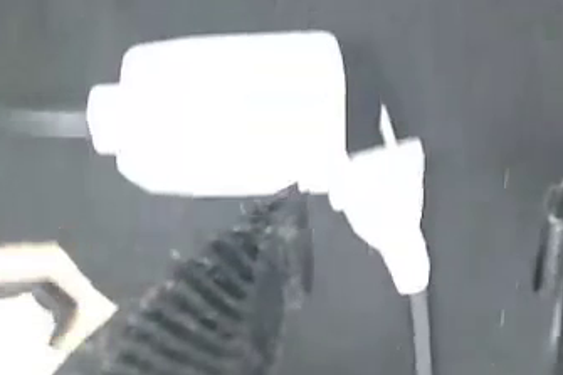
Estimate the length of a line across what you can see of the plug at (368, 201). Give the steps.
Physical span ≈ 2.5 cm
Edge pixels: (330, 204), (424, 199)
Span in pixels = √((424 − 330)² + (204 − 199)²) = 94 px
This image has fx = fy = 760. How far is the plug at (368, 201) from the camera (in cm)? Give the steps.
Depth = focal length × physical span ÷ span in pixels = 760 × 2.5 ÷ 94 = 20.2 cm
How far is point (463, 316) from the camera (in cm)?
21.6
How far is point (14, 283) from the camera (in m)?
0.210
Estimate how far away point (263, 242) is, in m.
0.112
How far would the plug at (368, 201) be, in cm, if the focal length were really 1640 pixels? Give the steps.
Depth = focal length × physical span ÷ span in pixels = 1640 × 2.5 ÷ 94 = 43.6 cm
